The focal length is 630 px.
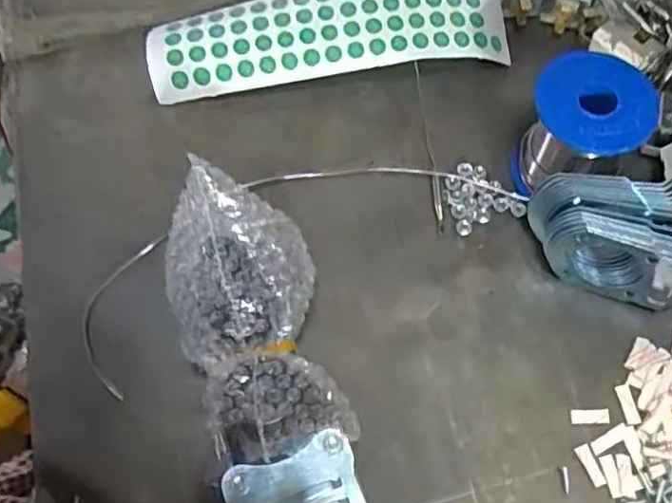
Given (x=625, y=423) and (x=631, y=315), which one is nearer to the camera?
(x=625, y=423)

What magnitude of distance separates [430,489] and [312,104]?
0.237 metres

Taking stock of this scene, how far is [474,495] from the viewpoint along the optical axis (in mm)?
283

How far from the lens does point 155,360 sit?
0.329 m

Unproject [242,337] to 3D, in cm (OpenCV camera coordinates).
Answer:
(-3.9, 3.9, 27.5)

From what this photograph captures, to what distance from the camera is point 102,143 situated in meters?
0.399

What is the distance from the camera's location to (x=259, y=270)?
0.287m

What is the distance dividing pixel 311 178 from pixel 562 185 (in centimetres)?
13.7

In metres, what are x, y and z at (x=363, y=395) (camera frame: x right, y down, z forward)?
(0.015, 0.073, 0.308)

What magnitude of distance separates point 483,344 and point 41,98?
29.8 cm

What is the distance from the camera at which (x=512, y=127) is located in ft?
1.269

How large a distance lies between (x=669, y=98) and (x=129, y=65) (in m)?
0.322

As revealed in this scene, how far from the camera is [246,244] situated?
0.294m

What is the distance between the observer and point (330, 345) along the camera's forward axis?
32.4 centimetres

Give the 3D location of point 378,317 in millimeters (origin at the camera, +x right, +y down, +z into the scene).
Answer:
(24, 36, 330)

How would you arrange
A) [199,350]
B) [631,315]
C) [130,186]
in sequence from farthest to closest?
[130,186] → [631,315] → [199,350]

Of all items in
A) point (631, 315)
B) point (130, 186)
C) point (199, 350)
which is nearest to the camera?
point (199, 350)

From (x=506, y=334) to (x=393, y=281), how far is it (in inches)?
2.63

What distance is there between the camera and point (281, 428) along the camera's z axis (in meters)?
0.253

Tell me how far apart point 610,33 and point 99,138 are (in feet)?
1.015

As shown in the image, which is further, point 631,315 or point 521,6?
point 521,6

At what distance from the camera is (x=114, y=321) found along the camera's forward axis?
339 millimetres

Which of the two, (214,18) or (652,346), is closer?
(652,346)
